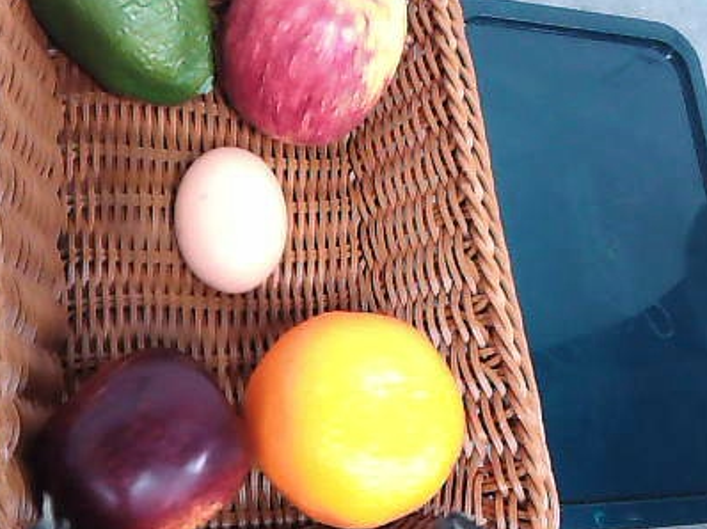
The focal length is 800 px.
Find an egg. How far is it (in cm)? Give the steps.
Position in the image: (231, 221)
Edges: (231, 148), (231, 293)
Size in the image = 293 - 148 = 145 px
Actual size: about 5.7 cm
Depth = focal length * actual size / size in the image = 800 * 5.7 / 145 = 31.4 cm
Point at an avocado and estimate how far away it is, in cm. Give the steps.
Position in the image: (119, 7)
Edges: (36, 14), (212, 14)
Size in the image = 212 - 36 = 176 px
Actual size: about 6.8 cm
Depth = focal length * actual size / size in the image = 800 * 6.8 / 176 = 30.9 cm
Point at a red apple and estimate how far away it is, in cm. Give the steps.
Position in the image: (311, 36)
Edges: (231, 2), (390, 81)
Size in the image = sqrt((390 - 231)^2 + (81 - 2)^2) = 178 px
Actual size: about 6.8 cm
Depth = focal length * actual size / size in the image = 800 * 6.8 / 178 = 30.6 cm
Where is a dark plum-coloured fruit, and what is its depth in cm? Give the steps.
Position in the image: (141, 453)
Edges: (62, 515), (220, 391)
Size in the image = sqrt((220 - 62)^2 + (515 - 391)^2) = 201 px
Actual size: about 6.2 cm
Depth = focal length * actual size / size in the image = 800 * 6.2 / 201 = 24.7 cm
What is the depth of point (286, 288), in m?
0.339
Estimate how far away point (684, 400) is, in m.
0.392
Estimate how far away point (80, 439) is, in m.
0.244
